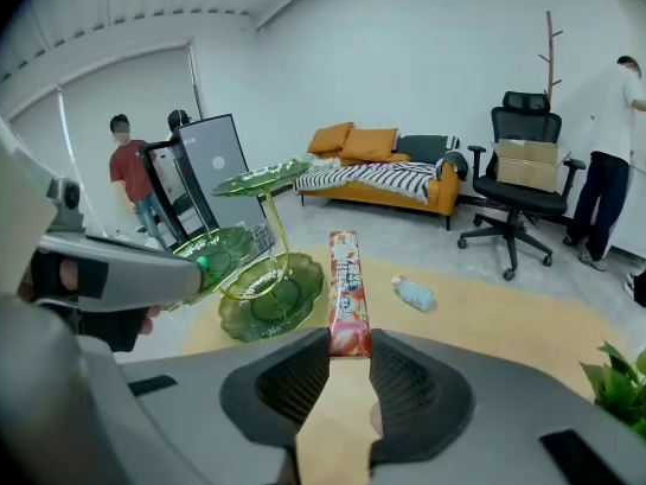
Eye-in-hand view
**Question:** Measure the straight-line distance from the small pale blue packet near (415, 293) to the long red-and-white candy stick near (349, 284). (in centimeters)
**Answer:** ~23.8 centimeters.

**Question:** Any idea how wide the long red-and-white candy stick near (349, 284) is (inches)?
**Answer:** ~0.9 inches.

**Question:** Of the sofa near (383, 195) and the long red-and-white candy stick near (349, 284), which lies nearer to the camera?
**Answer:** The long red-and-white candy stick.

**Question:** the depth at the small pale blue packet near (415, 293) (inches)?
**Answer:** ~12.6 inches.

